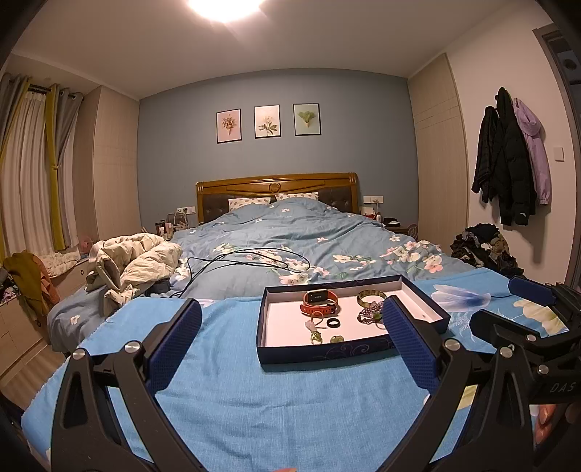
Operator: Camera-to-spot at pixel x=192, y=191 range? I need it in feet.
Robot: 8.1 ft
Operator: At what distance from the camera does the spot at pixel x=373, y=117 appear? I need it in feet.
Robot: 7.5 ft
Operator: depth of the spot at pixel x=251, y=275
I need it in feet.
Robot: 2.3 ft
Operator: What is the depth value of the spot at pixel x=368, y=128? I need it in feet.
Robot: 7.6 ft
